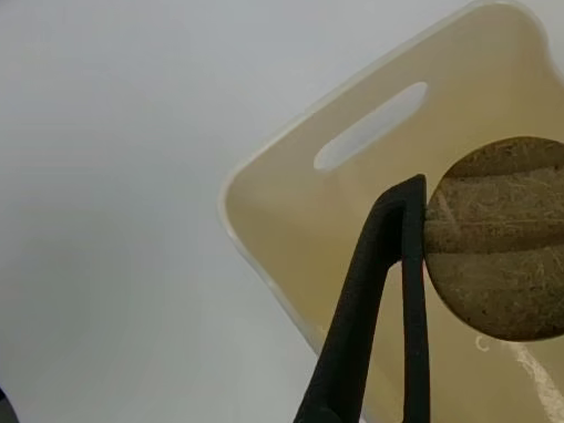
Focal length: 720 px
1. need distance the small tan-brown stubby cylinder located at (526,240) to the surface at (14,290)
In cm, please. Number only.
26.9
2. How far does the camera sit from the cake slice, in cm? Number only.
Not in frame
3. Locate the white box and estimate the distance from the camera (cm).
Not in the image
